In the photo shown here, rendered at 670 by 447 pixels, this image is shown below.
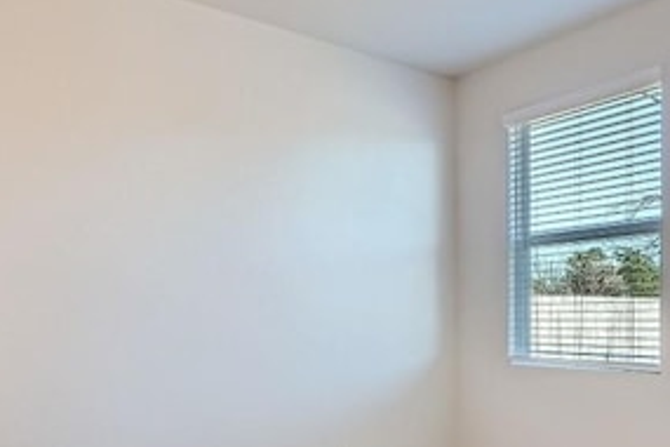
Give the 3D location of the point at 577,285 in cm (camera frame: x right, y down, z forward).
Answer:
(129, 37, 362)

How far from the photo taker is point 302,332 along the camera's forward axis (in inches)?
131

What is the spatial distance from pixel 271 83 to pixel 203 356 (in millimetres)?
1463

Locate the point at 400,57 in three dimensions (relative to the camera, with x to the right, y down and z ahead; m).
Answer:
(0.35, -0.94, 3.94)

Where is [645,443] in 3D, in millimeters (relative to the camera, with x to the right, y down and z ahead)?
(1498, 1099, 3181)

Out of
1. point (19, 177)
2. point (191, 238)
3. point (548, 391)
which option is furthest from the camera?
point (548, 391)

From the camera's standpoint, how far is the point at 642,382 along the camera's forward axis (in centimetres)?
324

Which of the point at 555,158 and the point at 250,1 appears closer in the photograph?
the point at 250,1

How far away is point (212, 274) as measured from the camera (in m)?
3.04

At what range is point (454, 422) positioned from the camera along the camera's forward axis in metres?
4.02

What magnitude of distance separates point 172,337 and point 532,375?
2.09 metres

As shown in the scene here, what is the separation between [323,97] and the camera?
11.9 feet

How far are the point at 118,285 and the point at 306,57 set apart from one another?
164 centimetres

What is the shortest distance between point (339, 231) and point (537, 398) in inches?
58.1

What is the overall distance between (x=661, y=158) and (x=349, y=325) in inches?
68.1

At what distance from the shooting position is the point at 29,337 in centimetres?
247

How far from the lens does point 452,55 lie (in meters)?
3.95

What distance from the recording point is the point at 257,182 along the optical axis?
3.26 metres

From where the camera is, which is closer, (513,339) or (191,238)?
(191,238)

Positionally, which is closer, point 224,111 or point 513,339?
point 224,111

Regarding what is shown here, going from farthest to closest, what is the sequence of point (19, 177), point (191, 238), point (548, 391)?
point (548, 391) → point (191, 238) → point (19, 177)

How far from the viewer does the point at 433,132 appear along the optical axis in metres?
4.17

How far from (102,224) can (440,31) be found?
208 cm
